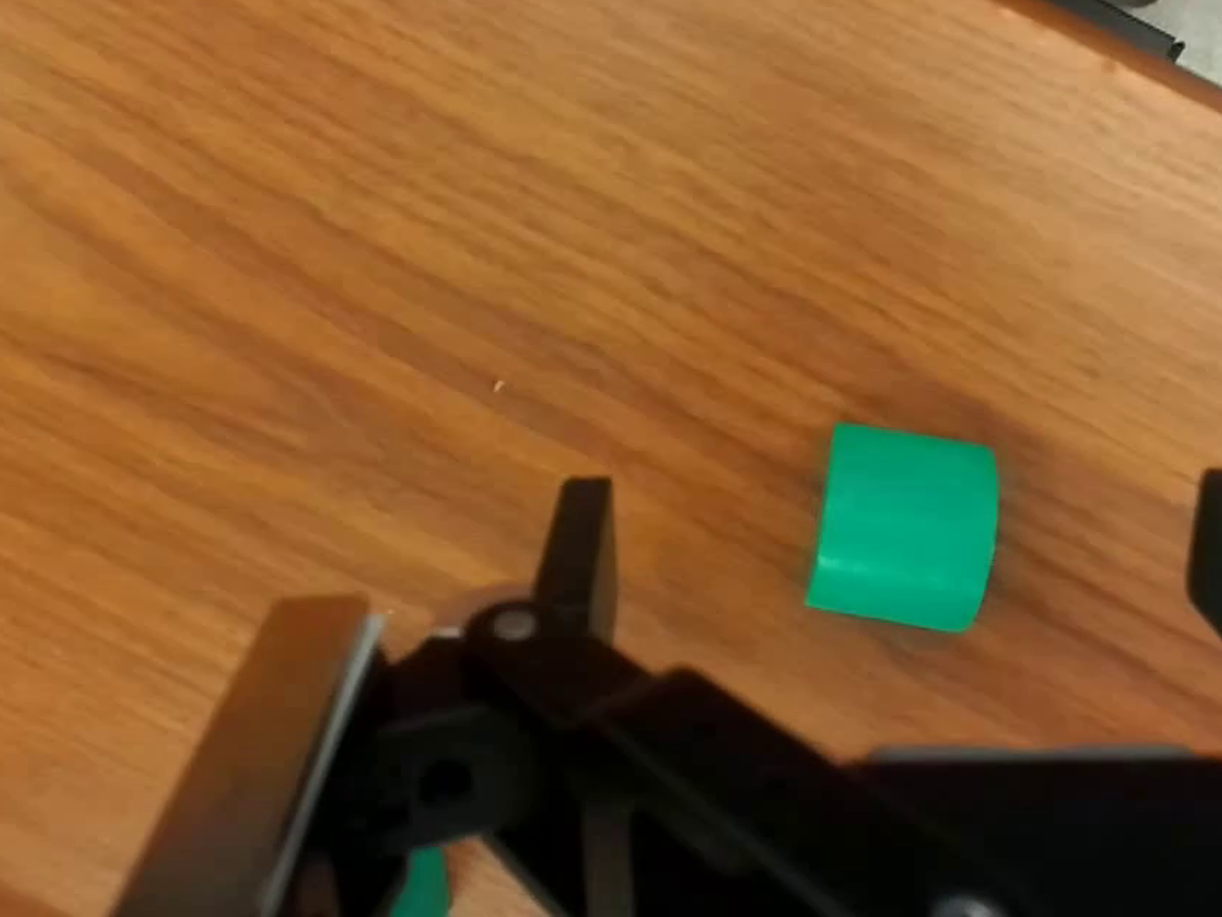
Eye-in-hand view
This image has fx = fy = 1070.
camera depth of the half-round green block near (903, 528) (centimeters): 18.5
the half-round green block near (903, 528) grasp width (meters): 0.031
